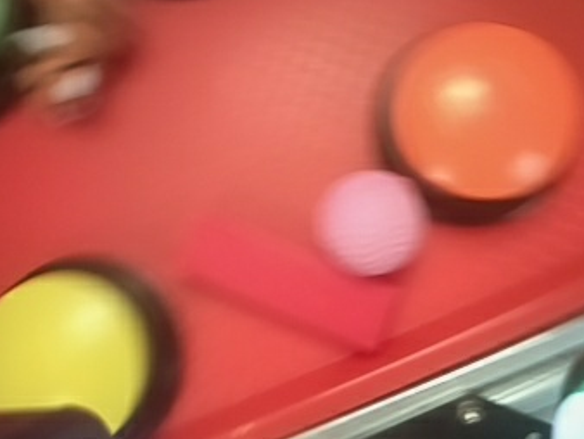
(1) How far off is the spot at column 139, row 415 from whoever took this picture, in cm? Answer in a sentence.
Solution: The spot at column 139, row 415 has a depth from the camera of 22.9 centimetres.
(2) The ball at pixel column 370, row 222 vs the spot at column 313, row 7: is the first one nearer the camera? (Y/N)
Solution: Y.
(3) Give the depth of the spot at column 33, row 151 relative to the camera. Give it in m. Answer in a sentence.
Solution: From the viewpoint of this photo, the spot at column 33, row 151 is 0.274 metres away.
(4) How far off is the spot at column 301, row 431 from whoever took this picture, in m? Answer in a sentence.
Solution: From the lens, the spot at column 301, row 431 is about 0.234 metres away.
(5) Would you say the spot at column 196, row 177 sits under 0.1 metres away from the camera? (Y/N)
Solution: N.
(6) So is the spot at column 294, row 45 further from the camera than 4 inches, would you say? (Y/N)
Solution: Y.
